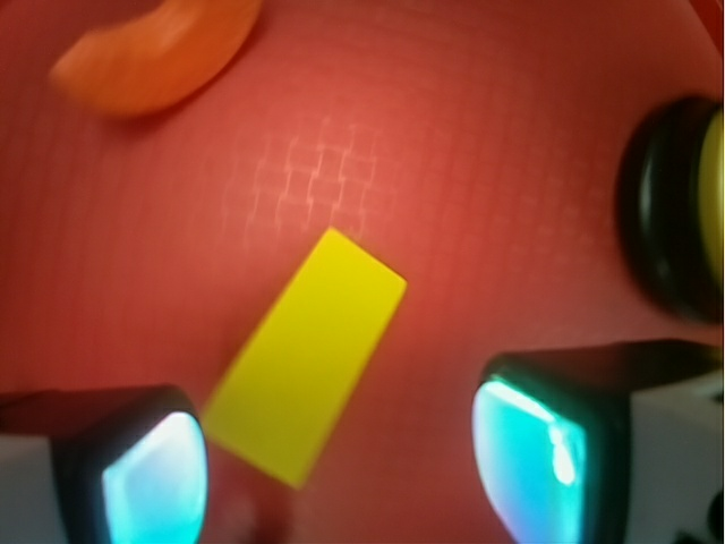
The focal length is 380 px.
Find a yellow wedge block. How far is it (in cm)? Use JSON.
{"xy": [275, 407], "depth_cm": 9.6}
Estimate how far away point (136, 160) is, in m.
0.109
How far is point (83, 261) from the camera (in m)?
0.110
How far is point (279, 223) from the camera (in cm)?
11.5
